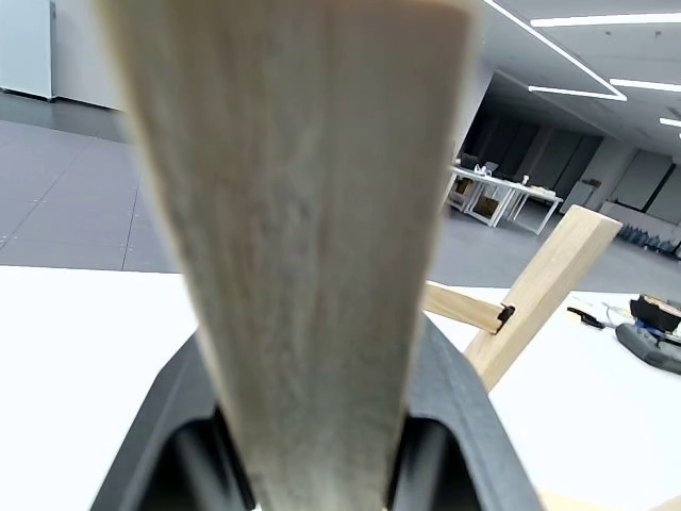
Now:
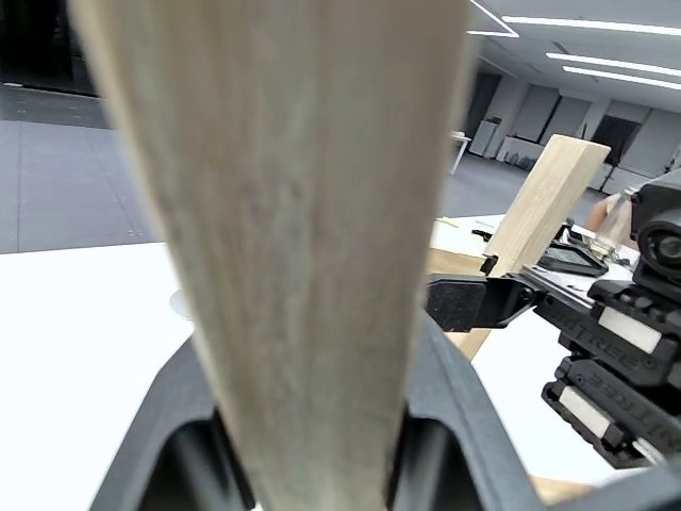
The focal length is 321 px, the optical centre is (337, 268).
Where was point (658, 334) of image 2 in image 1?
out of view
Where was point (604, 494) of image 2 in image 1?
out of view
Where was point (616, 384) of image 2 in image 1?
out of view
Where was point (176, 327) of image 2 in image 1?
hidden
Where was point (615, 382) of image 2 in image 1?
out of view
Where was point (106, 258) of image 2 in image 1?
hidden
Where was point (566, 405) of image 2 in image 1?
out of view
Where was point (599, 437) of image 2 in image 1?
out of view
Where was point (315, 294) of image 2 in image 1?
moved
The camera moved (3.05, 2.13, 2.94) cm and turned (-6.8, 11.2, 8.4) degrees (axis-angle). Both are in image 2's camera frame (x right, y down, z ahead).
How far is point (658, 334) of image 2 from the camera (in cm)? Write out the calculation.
Match in image 1: out of view, so can't triangulate
Depth by eye ≈ 11.9 cm
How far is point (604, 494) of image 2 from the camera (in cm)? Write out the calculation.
Match in image 1: out of view, so can't triangulate
Depth by eye ≈ 4.9 cm
